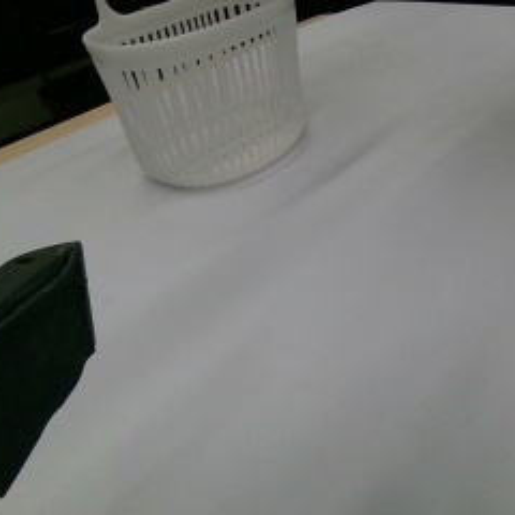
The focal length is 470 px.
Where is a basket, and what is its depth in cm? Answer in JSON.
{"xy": [196, 59], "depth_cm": 24.9}
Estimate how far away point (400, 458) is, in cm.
15.3
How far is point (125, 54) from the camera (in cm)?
24.8
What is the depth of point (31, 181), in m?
0.349
